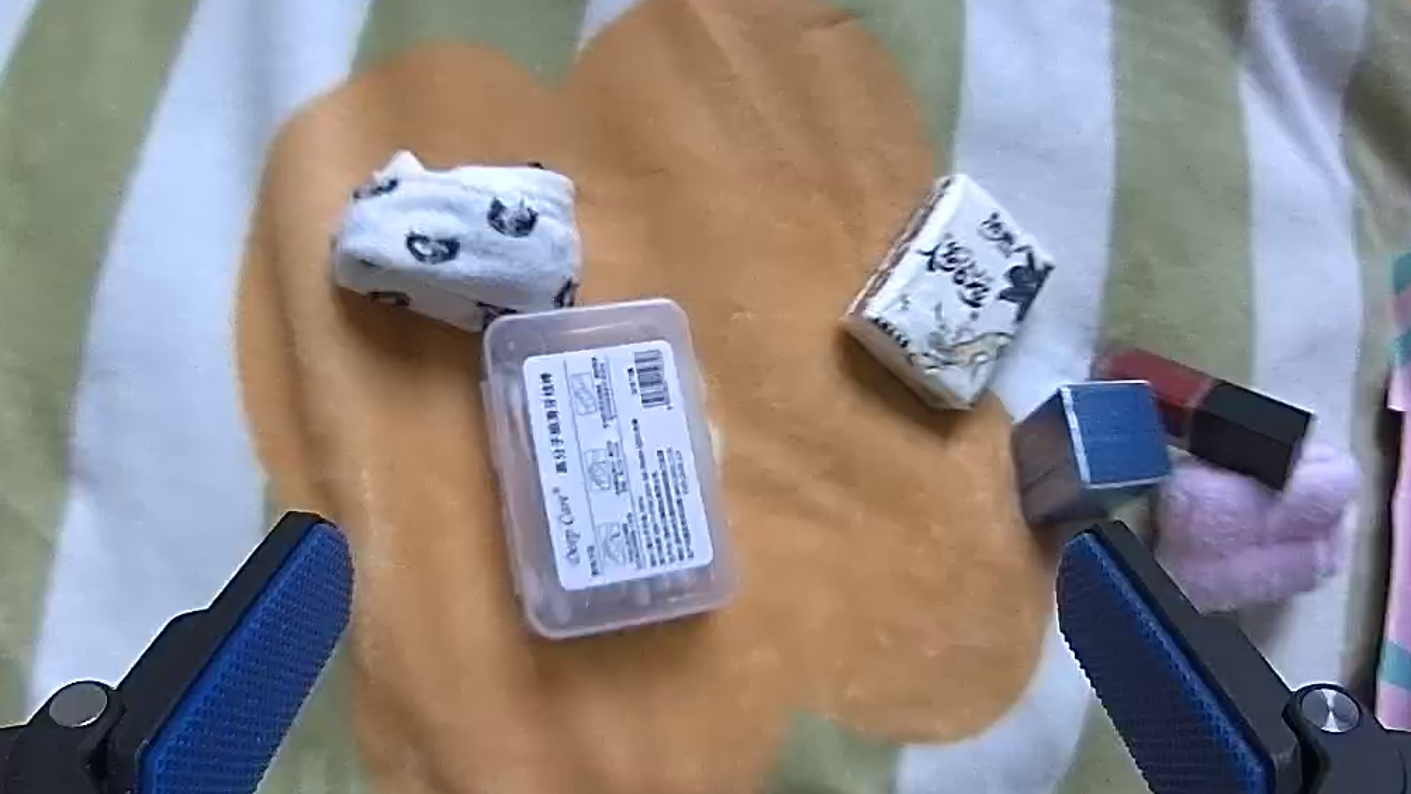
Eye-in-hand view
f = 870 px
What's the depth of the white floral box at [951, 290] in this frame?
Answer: Roughly 0.263 meters.
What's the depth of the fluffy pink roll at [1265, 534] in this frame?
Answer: Roughly 0.238 meters.
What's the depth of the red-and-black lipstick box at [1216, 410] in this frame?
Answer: Roughly 0.248 meters.
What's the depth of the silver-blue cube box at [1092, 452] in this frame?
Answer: Roughly 0.242 meters.
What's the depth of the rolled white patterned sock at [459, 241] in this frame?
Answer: Roughly 0.226 meters.
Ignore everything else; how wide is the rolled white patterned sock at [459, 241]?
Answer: About 0.045 meters across.
